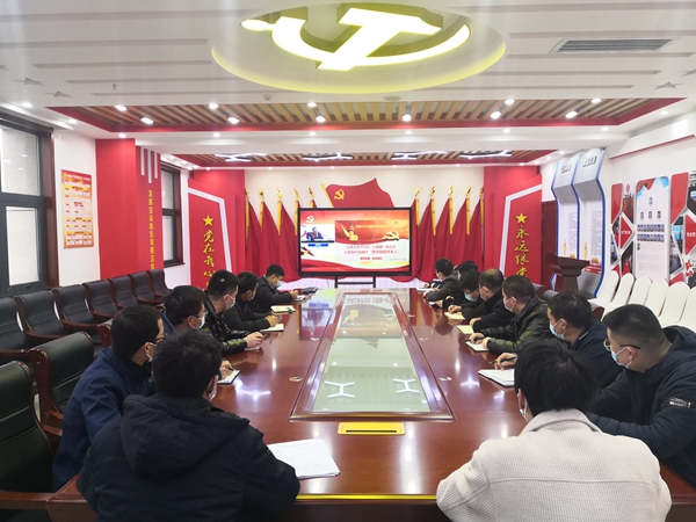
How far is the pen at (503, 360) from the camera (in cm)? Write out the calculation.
Opposite edges: (490, 361), (515, 362)
Physical span across the view ~ 14.6 cm
Span in pixels = sqrt((515 - 490)**2 + (362 - 361)**2) = 25 px
Focal length ~ 540 px
Depth = focal length * physical span / span in pixels = 540 * 14.6 / 25 = 315.4 cm
